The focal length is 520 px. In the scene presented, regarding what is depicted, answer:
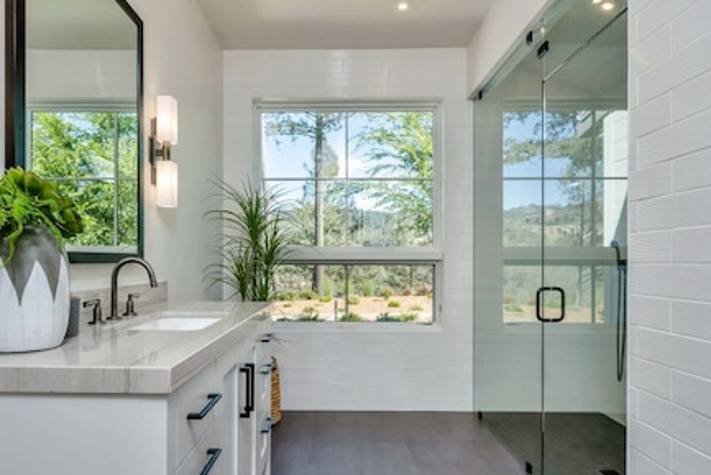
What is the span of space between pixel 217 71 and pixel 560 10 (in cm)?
237

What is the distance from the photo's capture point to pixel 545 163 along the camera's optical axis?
108 inches

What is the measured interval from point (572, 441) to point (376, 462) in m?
1.05

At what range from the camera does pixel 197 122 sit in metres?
3.30

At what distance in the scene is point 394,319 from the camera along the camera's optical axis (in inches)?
157

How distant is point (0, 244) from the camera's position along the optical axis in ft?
3.85

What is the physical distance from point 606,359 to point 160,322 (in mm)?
1830

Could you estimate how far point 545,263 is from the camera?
271 cm

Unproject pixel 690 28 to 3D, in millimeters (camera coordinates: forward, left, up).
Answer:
(1505, -912, 565)

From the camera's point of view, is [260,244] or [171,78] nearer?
[171,78]

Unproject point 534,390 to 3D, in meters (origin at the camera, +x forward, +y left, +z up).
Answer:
(2.84, -0.98, -0.84)

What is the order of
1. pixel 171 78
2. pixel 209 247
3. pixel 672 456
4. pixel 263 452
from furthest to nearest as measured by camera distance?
pixel 209 247 > pixel 171 78 > pixel 263 452 > pixel 672 456

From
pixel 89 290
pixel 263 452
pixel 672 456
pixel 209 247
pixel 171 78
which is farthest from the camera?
pixel 209 247

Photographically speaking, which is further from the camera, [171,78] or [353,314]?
[353,314]

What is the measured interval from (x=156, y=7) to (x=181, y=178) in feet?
2.86

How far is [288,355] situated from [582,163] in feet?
8.09

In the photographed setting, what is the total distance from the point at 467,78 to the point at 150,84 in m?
2.41

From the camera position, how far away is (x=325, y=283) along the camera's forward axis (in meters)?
3.97

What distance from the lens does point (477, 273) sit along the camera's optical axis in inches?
151

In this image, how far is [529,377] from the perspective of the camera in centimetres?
292

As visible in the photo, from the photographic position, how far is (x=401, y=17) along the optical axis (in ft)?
11.6

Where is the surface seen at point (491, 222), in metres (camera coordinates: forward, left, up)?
(3.57, -0.92, 0.09)

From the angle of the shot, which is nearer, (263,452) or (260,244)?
(263,452)
